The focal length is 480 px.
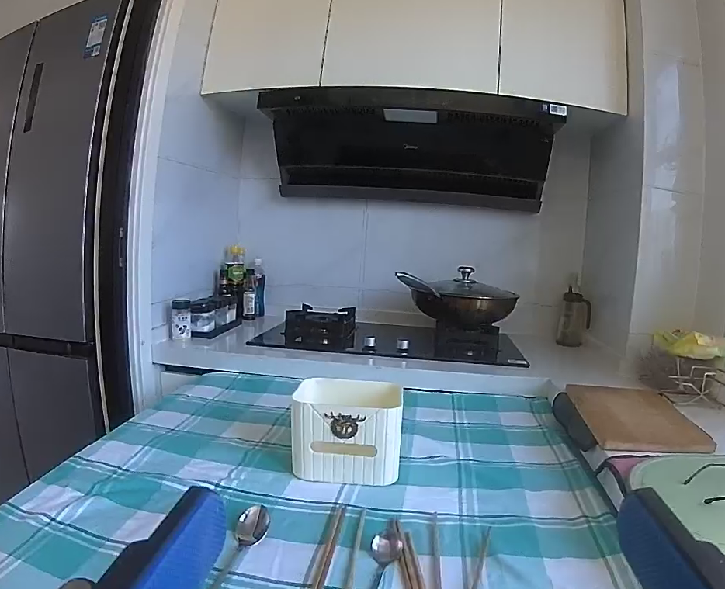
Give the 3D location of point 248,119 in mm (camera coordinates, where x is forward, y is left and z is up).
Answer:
(1680, 439, 659)

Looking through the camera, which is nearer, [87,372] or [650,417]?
[650,417]

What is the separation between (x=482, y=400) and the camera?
1.051 meters

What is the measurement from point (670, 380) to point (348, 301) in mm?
1112

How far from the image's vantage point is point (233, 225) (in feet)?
5.618

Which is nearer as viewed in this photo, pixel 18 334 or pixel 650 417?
pixel 650 417

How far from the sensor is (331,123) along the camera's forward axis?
144.8 cm

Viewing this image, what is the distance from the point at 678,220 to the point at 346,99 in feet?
3.193

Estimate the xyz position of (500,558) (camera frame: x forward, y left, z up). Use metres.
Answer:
(0.485, -0.158, -0.311)

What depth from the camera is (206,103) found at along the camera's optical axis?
138.9cm

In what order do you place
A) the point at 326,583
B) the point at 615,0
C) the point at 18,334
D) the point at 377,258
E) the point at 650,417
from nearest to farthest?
the point at 326,583, the point at 650,417, the point at 615,0, the point at 18,334, the point at 377,258

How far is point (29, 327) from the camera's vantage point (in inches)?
48.33

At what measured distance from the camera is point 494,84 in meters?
1.211

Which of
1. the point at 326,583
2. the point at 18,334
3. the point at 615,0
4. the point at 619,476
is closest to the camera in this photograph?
the point at 326,583

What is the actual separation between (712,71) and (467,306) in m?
0.991

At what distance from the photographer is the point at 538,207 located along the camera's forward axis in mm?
1505

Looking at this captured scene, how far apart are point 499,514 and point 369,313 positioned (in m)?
1.164

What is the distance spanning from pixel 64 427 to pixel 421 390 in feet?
3.599

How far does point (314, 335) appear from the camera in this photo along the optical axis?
1.386 m

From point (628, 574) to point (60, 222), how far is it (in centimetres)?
150.3

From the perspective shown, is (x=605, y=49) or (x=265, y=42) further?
(x=265, y=42)

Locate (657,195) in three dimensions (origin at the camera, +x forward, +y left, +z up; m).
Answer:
(1.060, -0.757, 0.280)

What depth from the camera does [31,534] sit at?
44.0 centimetres
